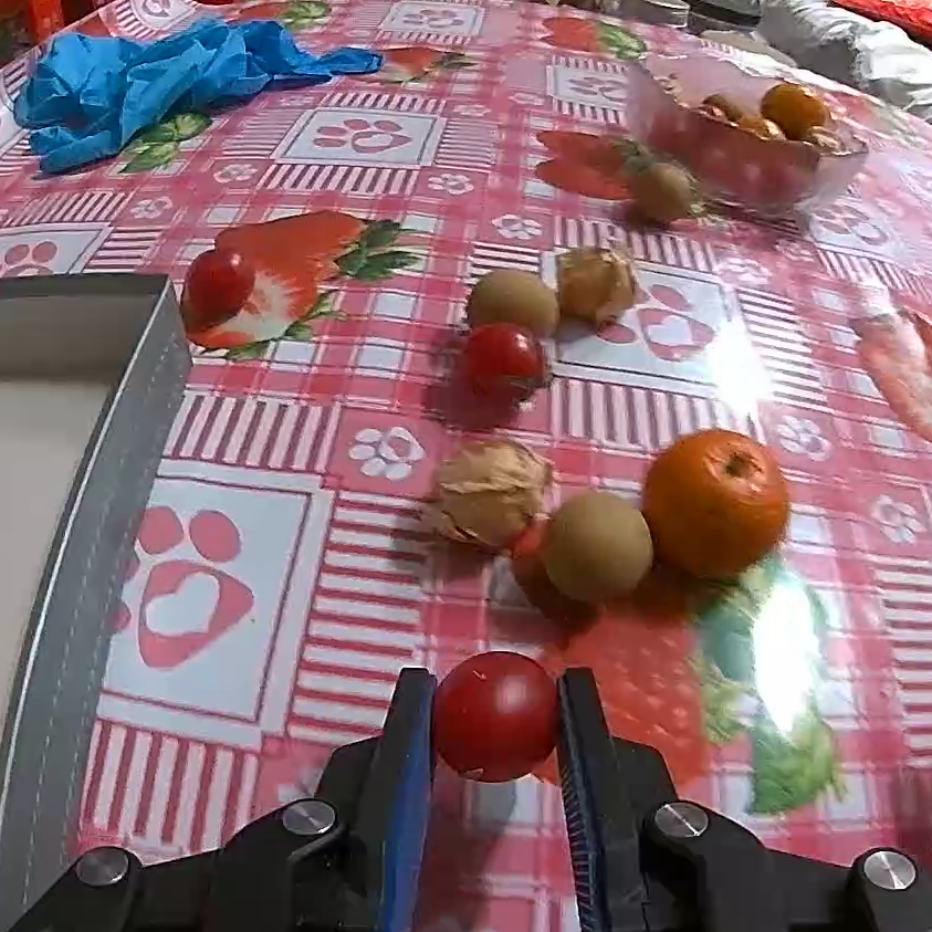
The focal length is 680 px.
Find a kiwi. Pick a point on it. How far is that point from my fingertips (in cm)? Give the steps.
Where the fingertips would meet: at (494, 691), depth ≈ 13.1 cm
Kiwi: at (598, 538), depth ≈ 14.8 cm
Ahead = object depth - fingertip depth = 14.8 - 13.1 = 1.7 cm
Right of the fingertips ≈ 2.3 cm
Down from the fingertips ≈ -2.9 cm
Total distance = sqrt(ahead^2 + right^2 + down^2) = sqrt(1.7^2 + 2.3^2 + (-2.9)^2) = 4.1 cm
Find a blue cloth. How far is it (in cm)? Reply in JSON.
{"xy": [88, 94], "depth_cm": 28.1}
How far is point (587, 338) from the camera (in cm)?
21.9
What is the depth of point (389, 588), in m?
0.159
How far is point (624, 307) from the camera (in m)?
0.217
